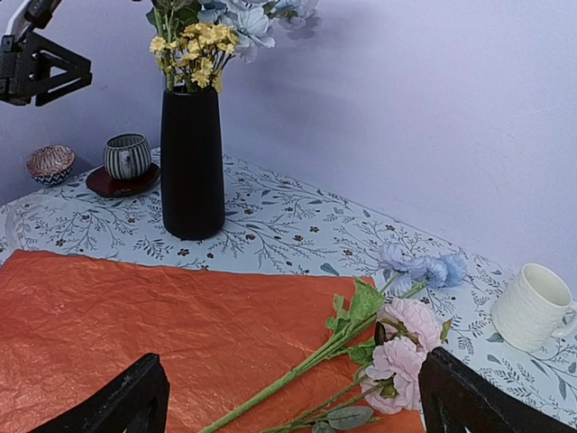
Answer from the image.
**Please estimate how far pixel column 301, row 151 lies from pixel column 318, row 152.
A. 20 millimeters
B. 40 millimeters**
B. 40 millimeters

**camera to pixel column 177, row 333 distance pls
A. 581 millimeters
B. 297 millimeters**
B. 297 millimeters

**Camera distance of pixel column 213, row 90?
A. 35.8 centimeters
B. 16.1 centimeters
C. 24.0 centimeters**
A. 35.8 centimeters

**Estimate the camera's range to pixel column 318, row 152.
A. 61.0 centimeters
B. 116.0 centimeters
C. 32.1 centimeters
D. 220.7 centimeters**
A. 61.0 centimeters

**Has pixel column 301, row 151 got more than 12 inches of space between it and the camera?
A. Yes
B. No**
A. Yes

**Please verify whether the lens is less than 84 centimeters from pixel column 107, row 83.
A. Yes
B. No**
A. Yes

